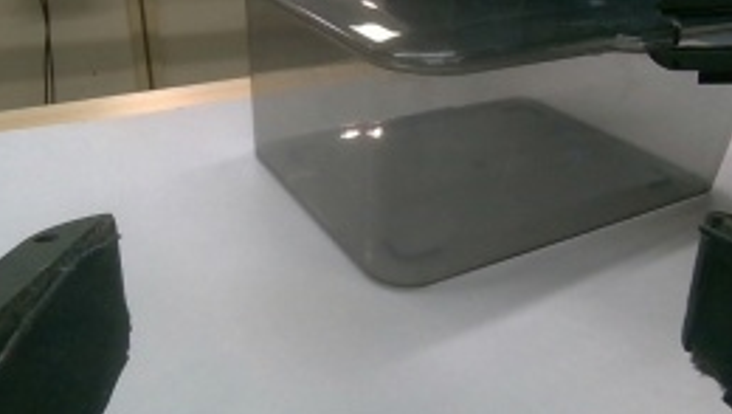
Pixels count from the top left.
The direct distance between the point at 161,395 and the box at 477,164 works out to 14.3 cm.
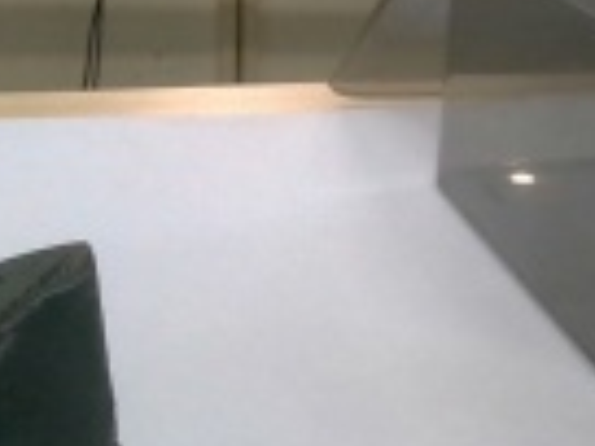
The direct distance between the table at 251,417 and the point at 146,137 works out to 19.0 cm.
